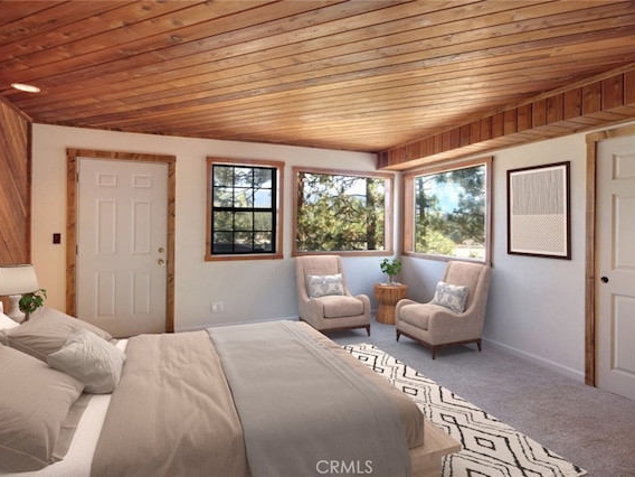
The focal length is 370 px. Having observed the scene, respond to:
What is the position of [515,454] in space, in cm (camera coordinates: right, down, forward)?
(119, 129, 222)

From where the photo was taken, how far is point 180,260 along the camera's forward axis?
4377mm

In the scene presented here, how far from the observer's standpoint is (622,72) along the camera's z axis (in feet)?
8.49

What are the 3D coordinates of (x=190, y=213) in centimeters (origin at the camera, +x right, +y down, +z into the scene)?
(-155, -31, 443)

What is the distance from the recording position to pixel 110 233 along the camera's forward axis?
410cm

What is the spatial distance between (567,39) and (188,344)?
9.85ft

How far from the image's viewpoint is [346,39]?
6.97ft

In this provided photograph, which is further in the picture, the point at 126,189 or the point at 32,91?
the point at 126,189

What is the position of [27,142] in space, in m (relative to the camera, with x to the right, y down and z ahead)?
(-3.02, -0.99, 3.72)

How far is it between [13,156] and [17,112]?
1.43 feet

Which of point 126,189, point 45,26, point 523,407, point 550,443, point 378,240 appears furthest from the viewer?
point 378,240

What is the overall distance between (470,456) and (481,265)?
233 centimetres

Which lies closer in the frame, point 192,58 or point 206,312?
point 192,58

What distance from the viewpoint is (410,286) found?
5.51 meters

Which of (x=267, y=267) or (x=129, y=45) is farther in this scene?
(x=267, y=267)

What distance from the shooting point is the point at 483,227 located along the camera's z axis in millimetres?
4429

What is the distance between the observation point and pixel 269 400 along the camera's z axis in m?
1.68

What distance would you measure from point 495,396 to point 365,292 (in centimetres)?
262

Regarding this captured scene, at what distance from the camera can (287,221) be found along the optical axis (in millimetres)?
4944

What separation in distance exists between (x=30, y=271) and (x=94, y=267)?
4.43ft

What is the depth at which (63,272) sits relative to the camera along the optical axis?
394 cm

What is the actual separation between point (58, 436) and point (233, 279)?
130 inches

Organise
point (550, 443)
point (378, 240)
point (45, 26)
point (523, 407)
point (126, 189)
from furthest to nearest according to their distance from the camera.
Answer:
point (378, 240) > point (126, 189) > point (523, 407) > point (550, 443) > point (45, 26)
